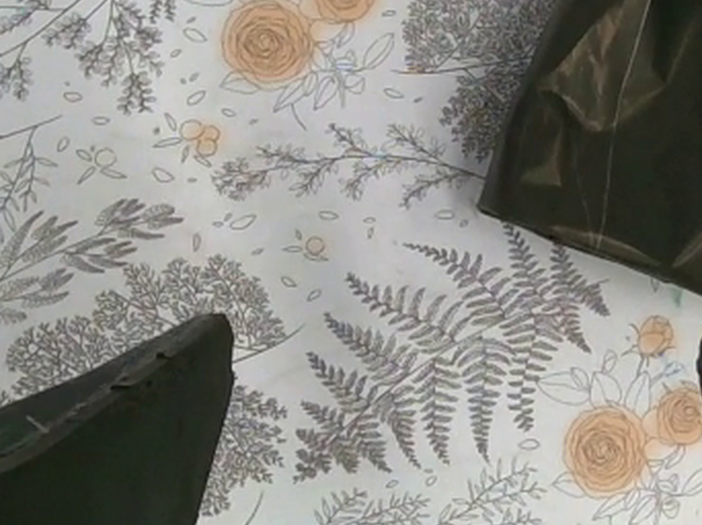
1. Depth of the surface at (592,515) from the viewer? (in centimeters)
35.2 cm
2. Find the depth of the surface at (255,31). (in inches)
14.1 in
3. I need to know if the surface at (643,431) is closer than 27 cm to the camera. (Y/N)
N
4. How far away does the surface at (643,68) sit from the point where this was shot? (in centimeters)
30.6 cm
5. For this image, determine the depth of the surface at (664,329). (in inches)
14.1 in
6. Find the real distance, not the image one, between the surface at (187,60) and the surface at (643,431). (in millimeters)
262 mm
